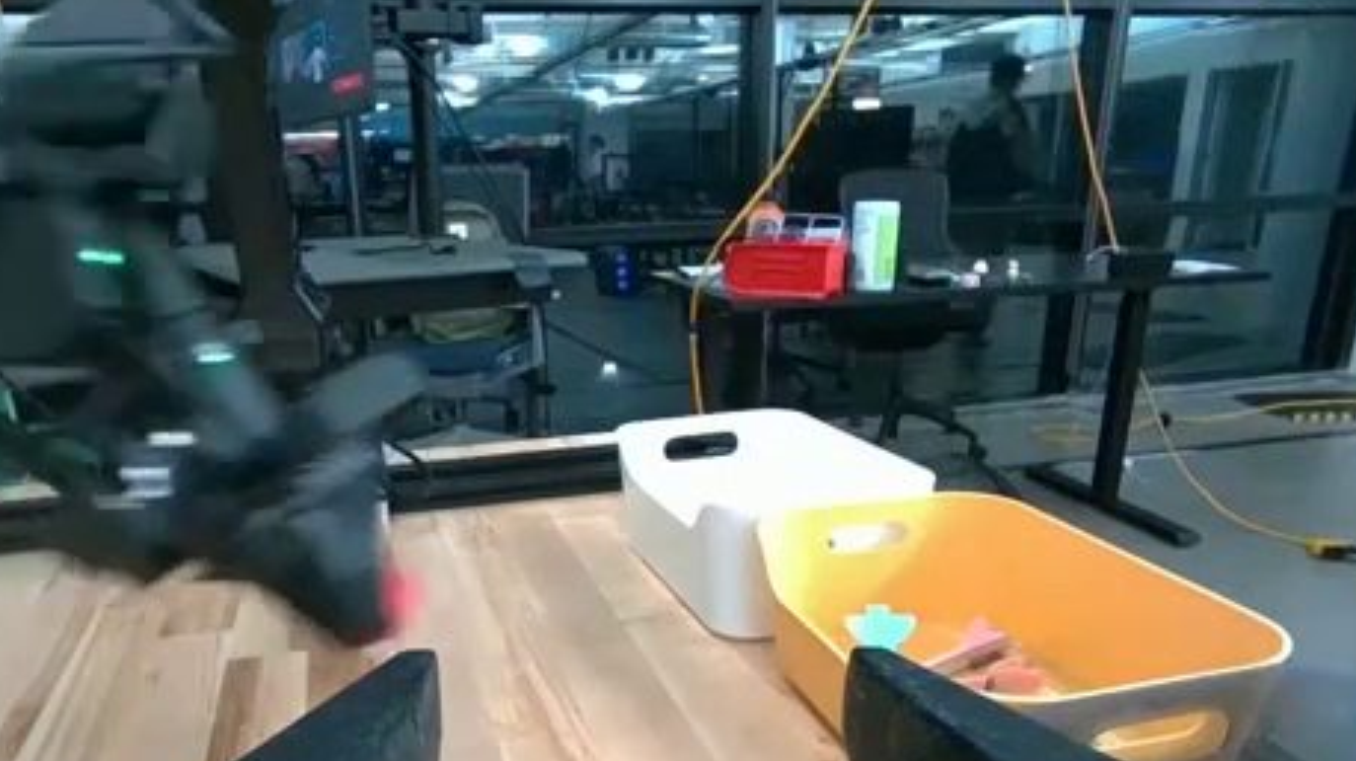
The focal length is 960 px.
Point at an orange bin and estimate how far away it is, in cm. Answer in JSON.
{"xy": [951, 537], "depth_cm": 50.9}
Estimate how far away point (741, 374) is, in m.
3.060
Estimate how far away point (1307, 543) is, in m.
2.745
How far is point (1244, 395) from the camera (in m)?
4.297
